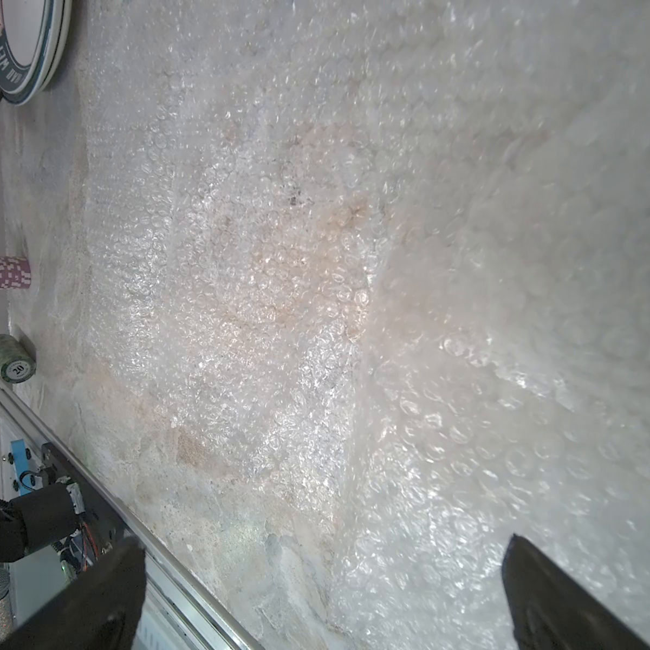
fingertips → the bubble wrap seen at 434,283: 12.7 cm
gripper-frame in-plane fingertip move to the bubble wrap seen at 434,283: right: 5.4 cm; up: 2.8 cm
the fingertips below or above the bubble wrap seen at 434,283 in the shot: below
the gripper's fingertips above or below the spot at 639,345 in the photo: below
